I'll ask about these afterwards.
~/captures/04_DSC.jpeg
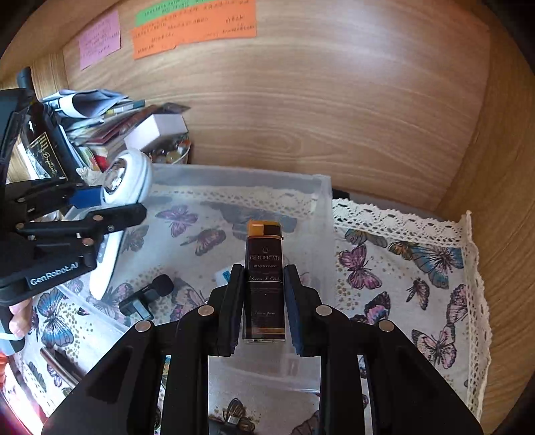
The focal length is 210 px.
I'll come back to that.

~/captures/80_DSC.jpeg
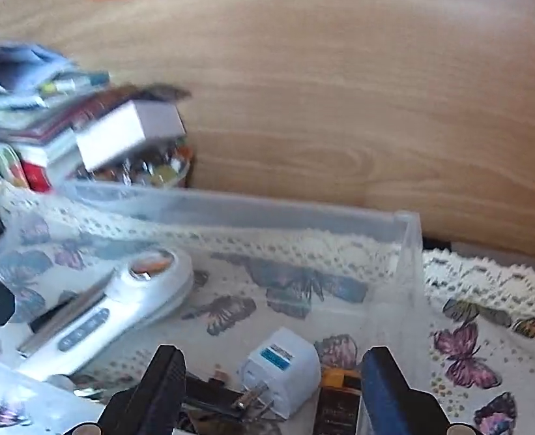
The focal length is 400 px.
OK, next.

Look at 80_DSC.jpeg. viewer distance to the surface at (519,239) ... 32.4 centimeters
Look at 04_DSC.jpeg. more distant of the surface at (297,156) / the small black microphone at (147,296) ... the surface at (297,156)
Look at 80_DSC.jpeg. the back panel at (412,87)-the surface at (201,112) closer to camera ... the back panel at (412,87)
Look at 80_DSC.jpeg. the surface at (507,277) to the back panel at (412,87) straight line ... 16.5 centimeters
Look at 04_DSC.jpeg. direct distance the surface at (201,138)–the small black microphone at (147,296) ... 24.8 centimeters
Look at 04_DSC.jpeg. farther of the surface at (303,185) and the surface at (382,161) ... the surface at (382,161)
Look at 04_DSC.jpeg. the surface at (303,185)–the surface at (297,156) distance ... 12.0 centimeters
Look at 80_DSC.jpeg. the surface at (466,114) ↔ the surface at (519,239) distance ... 13.2 centimeters
